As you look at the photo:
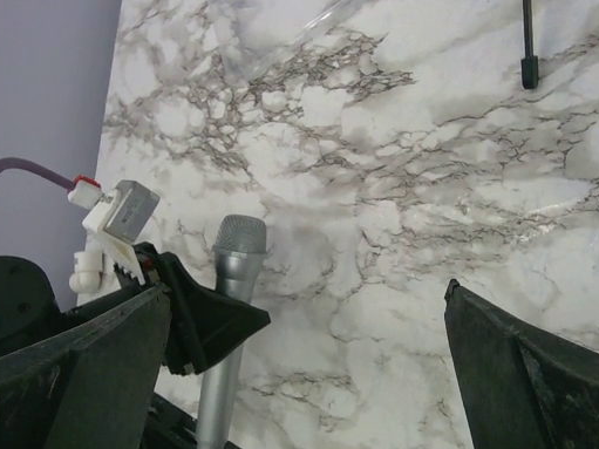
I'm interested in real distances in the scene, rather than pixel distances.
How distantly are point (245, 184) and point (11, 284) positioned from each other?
27.1 cm

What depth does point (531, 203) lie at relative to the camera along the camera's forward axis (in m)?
0.31

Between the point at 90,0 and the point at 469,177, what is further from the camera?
the point at 90,0

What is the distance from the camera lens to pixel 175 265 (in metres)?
0.35

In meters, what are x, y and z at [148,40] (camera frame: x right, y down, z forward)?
(-0.218, -0.265, 0.680)

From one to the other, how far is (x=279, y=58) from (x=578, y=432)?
479 millimetres

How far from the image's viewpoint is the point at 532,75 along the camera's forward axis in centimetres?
30.8

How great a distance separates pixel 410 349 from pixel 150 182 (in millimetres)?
433

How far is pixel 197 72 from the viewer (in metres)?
0.59

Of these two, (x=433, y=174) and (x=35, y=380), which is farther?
(x=433, y=174)

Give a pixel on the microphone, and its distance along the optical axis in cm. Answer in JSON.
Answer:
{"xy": [219, 396], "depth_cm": 40.8}

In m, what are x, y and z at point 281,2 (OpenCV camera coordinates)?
(-0.019, -0.238, 0.501)

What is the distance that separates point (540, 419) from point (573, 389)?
1.4cm

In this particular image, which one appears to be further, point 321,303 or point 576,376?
point 321,303

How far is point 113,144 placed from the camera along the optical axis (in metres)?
0.72

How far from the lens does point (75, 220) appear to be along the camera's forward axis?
2.533ft

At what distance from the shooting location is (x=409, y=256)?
37.0cm

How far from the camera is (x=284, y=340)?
1.483 feet
